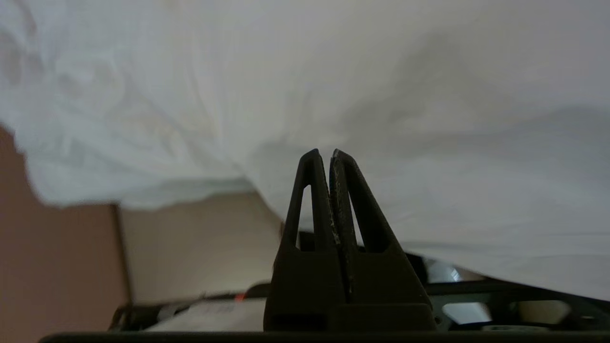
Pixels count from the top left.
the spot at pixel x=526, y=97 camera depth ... 18 centimeters
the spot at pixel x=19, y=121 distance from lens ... 57 centimeters
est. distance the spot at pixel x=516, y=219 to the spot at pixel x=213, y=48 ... 30 centimeters
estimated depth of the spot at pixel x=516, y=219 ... 22 centimeters
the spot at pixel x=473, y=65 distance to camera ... 19 centimeters
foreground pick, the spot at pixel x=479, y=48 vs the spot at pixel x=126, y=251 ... the spot at pixel x=479, y=48
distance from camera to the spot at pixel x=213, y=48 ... 31 centimeters
